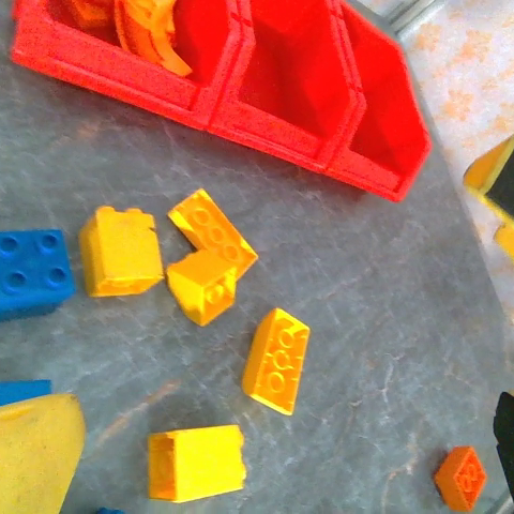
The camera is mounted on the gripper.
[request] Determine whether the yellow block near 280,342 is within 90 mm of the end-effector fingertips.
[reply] no
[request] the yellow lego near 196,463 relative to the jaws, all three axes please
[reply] left: 44 mm, then down: 110 mm, then forward: 73 mm
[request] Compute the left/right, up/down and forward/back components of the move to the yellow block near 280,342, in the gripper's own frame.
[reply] left: 4 mm, then down: 103 mm, then forward: 162 mm
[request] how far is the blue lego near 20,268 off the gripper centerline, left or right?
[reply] left: 114 mm
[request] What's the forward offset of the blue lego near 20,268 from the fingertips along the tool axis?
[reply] roughly 89 mm
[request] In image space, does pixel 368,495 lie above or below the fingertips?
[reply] below
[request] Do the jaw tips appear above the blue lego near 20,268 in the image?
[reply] no
